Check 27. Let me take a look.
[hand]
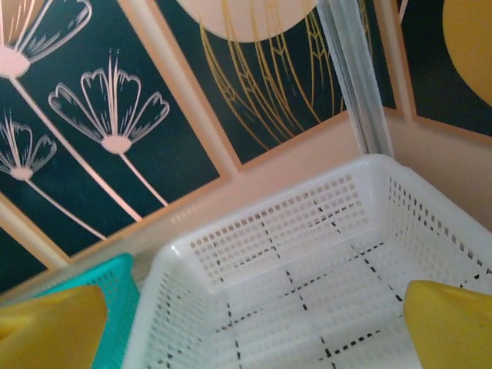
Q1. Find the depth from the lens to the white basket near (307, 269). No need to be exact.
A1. 0.43 m

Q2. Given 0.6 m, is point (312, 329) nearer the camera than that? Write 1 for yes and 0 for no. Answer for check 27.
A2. 1

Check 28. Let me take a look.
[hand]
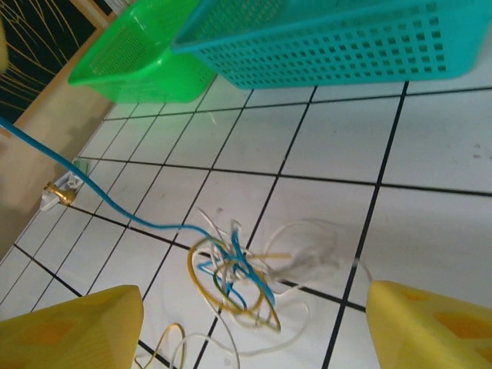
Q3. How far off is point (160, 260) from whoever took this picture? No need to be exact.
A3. 0.34 m

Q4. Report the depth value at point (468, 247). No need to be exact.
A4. 0.20 m

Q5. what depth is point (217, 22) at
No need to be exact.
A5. 0.42 m

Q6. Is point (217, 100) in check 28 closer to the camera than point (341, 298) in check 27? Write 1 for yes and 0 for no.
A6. 0

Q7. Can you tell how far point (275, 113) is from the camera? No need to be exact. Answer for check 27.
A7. 0.51 m

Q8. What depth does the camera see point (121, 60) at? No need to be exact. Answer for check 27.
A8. 0.43 m

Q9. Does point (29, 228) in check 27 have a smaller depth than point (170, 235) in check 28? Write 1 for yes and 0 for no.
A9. 0

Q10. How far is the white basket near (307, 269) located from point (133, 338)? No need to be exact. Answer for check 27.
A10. 0.24 m

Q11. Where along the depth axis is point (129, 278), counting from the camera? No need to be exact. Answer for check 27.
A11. 0.44 m

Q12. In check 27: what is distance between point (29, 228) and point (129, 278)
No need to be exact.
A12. 0.21 m

